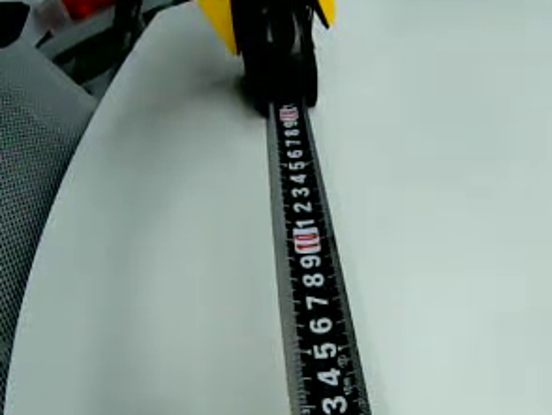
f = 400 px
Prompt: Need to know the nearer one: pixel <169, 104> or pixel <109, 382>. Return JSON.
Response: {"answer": "pixel <109, 382>"}

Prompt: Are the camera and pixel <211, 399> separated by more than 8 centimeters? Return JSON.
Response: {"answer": true}

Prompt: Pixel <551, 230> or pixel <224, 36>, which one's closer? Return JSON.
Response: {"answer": "pixel <551, 230>"}

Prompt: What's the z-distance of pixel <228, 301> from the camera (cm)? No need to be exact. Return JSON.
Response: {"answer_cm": 17}

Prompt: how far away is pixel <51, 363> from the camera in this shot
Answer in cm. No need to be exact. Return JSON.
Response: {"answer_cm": 17}

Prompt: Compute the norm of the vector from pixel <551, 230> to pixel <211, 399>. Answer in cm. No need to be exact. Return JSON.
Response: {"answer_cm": 17}

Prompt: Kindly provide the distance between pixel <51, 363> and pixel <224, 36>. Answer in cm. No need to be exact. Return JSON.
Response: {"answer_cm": 22}

